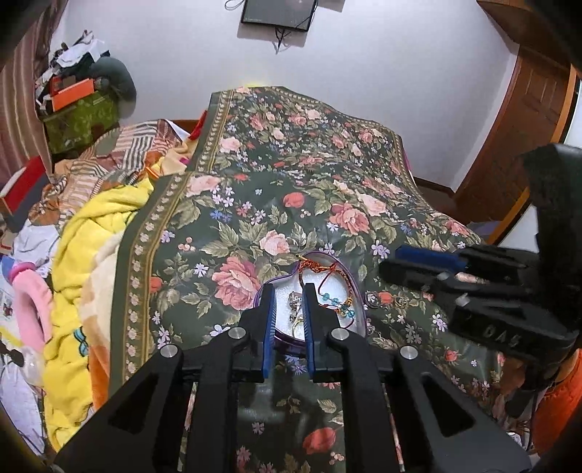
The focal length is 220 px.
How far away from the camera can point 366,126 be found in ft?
2.531

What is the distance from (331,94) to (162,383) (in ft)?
5.301

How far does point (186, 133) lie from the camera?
2.537 ft

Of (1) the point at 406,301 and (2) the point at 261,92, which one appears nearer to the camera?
(1) the point at 406,301

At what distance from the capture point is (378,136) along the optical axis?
2.465 feet

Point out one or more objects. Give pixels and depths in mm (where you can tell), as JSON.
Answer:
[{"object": "bright yellow blanket", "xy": [98, 225]}, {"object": "wooden door", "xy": [523, 119]}, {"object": "floral bedspread", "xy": [291, 189], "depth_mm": 301}]

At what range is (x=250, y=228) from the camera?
260mm

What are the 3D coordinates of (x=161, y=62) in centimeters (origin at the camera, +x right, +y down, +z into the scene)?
(-83.5, -109.8, 92.2)

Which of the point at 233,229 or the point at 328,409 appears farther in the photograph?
the point at 233,229

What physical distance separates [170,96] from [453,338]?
5.674 feet

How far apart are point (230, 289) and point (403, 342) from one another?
194 millimetres

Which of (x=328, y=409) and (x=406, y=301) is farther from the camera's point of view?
(x=406, y=301)

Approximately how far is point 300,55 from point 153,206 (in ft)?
4.478

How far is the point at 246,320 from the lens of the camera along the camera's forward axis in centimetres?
8.9

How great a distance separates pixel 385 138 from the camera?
2.508 feet

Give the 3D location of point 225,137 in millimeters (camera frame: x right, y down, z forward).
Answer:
(-160, -234, 487)

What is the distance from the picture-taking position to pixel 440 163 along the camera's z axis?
1.767m

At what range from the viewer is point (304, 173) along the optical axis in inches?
15.48
